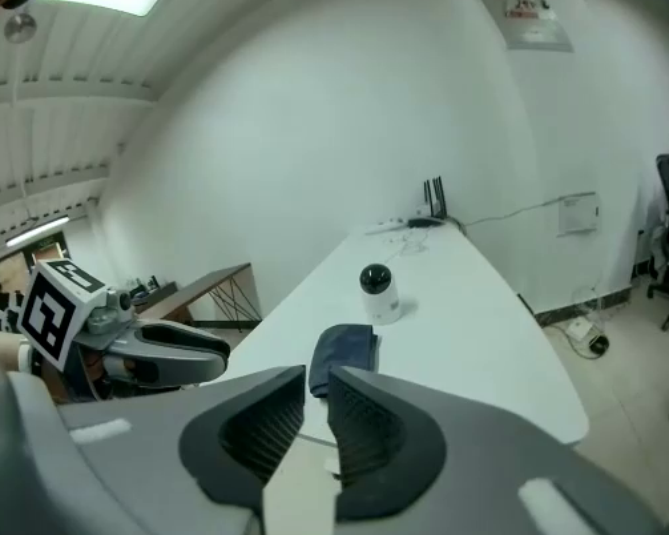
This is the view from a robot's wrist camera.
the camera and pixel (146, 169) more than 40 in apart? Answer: Yes
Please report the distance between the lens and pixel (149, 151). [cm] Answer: 147.2 cm
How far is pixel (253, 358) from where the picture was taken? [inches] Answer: 15.2 in
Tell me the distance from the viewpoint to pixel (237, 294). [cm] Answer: 185.2 cm
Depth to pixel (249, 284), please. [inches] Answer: 69.5 in
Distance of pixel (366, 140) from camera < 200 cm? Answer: Yes
